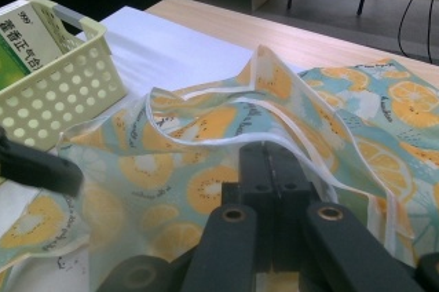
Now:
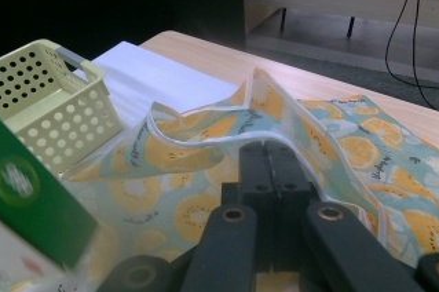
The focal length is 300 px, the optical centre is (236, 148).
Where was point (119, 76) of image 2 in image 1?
[121, 41]
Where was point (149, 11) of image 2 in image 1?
out of view
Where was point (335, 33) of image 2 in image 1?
[344, 11]
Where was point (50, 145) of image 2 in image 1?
[47, 107]
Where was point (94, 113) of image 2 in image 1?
[94, 74]
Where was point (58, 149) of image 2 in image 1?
[56, 112]
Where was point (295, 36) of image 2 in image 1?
[303, 13]
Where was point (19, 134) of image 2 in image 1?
[13, 93]
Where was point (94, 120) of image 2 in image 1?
[95, 82]
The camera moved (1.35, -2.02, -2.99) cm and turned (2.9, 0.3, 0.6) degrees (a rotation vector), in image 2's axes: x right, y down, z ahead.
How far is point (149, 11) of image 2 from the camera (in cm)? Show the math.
Match in image 1: out of view, so can't triangulate
Estimated depth ≈ 100.6 cm
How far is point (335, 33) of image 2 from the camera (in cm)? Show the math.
Match in image 1: (344, 11)
Lens distortion: small
Corrected for the turn = (344, 11) rotated by (-2.9, -0.3, -0.6) degrees = (339, 28)
Disparity in y = 28 - 33 = -5 px, too small to triangulate
Estimated depth ≈ 178.0 cm
